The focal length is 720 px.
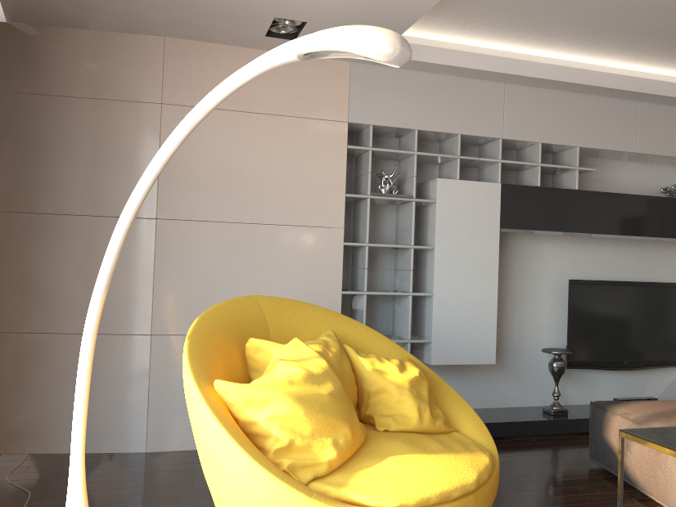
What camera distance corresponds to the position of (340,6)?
148 inches

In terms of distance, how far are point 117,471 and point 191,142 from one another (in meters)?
1.93

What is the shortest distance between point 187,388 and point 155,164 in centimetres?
77

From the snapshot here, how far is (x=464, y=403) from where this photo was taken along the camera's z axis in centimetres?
346

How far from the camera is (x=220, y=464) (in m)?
2.38

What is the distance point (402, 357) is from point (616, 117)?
2905 mm

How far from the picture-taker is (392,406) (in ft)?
10.2

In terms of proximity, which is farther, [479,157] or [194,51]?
[479,157]

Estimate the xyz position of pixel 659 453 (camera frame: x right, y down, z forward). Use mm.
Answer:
(1575, 986, 3405)

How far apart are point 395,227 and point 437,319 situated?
76 cm

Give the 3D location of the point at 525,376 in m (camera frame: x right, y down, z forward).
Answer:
(1.45, 0.96, 5.47)

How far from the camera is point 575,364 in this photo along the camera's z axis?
542 cm

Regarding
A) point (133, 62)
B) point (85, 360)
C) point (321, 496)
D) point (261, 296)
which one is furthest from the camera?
point (133, 62)

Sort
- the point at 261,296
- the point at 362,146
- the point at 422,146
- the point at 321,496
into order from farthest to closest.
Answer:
the point at 422,146 → the point at 362,146 → the point at 261,296 → the point at 321,496

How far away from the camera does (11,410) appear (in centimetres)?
438

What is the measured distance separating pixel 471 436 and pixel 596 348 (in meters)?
2.63

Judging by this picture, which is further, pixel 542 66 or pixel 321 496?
pixel 542 66

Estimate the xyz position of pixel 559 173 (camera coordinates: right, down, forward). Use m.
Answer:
(1.71, -0.62, 5.41)

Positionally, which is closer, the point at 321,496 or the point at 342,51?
the point at 342,51

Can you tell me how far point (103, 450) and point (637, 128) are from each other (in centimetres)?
431

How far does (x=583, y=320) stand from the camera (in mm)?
5449

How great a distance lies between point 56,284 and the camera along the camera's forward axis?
4.41 m

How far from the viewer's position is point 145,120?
446 cm
